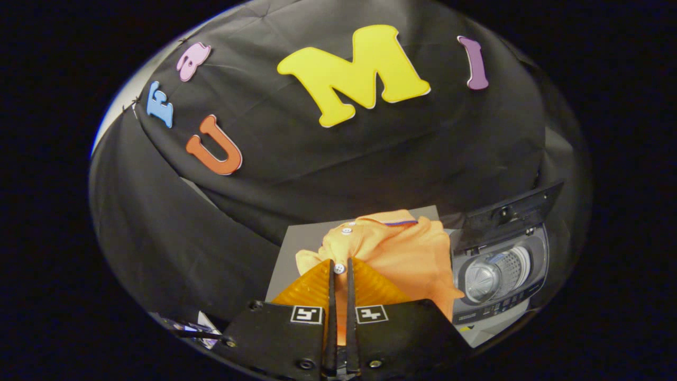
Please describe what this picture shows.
A gripper with orange fingers is positioned at an orange garment with pale buttons, beside a dark device with a round, clear lens-like part, in front of black fabric bearing colourful letters.
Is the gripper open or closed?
Almost fully closed.
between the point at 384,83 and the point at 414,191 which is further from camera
The point at 414,191
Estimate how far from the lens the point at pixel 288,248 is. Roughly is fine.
387 mm
